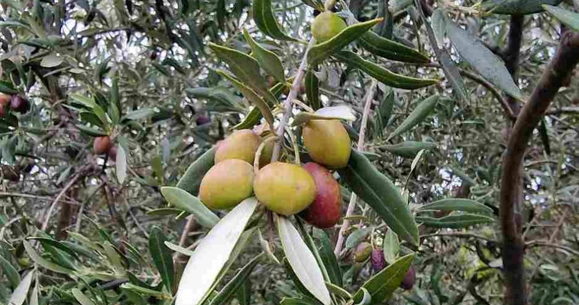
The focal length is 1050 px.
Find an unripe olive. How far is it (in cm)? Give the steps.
Position in the image: (323, 198)
Endpoints: (320, 165), (325, 227)
Apparent size = sqrt((325 - 320)^2 + (227 - 165)^2) = 62 px
Actual size ≈ 2.1 cm
Distance from the camera = focal length * actual size / apparent size = 1050 * 2.1 / 62 = 35.6 cm
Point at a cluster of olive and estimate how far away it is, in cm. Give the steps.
Position in the image: (280, 174)
Endpoints: (201, 180), (346, 163)
Apparent size = sqrt((346 - 201)^2 + (180 - 163)^2) = 146 px
Actual size ≈ 4.8 cm
Distance from the camera = focal length * actual size / apparent size = 1050 * 4.8 / 146 = 34.5 cm
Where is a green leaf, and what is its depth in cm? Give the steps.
Position in the image: (383, 72)
Endpoints: (334, 54), (434, 83)
Apparent size = sqrt((434 - 334)^2 + (83 - 54)^2) = 104 px
Actual size ≈ 3.7 cm
Distance from the camera = focal length * actual size / apparent size = 1050 * 3.7 / 104 = 37.4 cm
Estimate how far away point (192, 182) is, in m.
0.398
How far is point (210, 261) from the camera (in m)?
0.324
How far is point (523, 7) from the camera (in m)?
0.378
